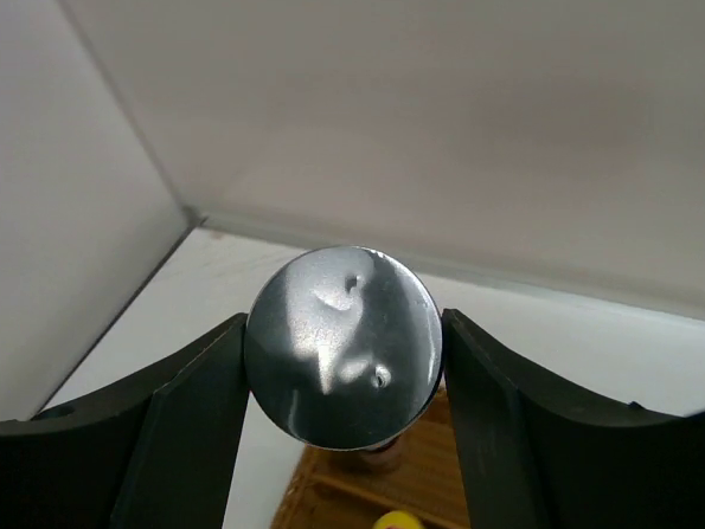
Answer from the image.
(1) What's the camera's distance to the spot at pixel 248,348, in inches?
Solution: Around 5.2 inches.
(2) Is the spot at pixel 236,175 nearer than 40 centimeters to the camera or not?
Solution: No.
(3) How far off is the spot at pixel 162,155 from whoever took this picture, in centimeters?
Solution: Around 81.0 centimeters.
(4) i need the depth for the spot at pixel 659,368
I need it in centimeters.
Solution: Around 52.6 centimeters.
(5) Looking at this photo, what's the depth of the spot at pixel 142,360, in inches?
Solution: Around 26.6 inches.
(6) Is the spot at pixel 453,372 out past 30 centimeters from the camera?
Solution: No.
